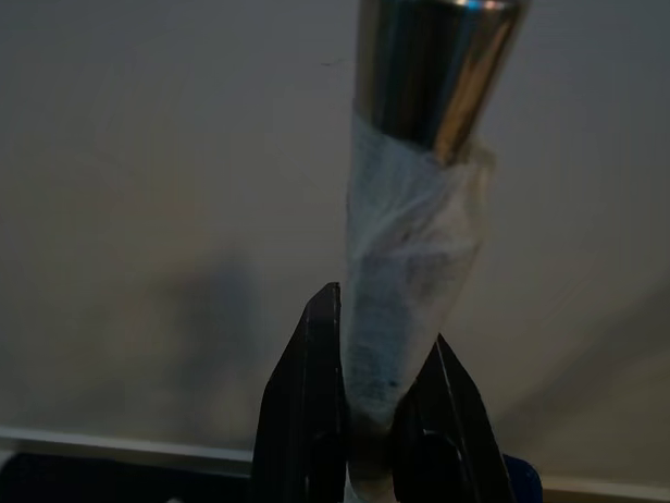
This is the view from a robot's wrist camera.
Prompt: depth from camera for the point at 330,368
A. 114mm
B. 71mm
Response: B

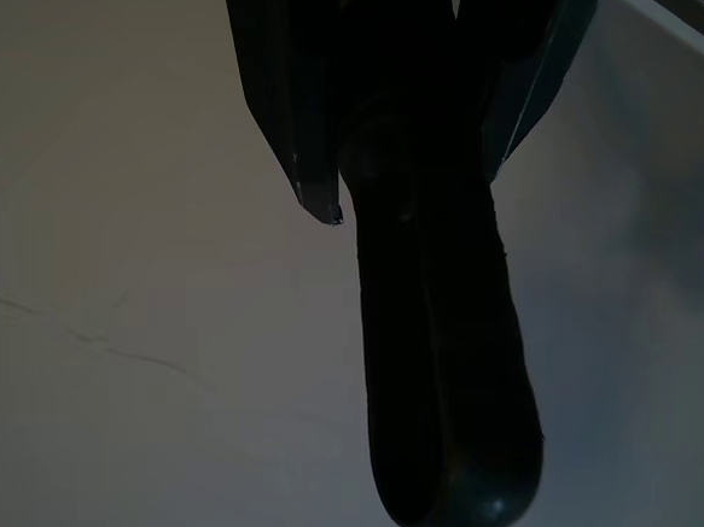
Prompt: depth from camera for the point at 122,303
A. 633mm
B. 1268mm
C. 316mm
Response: C

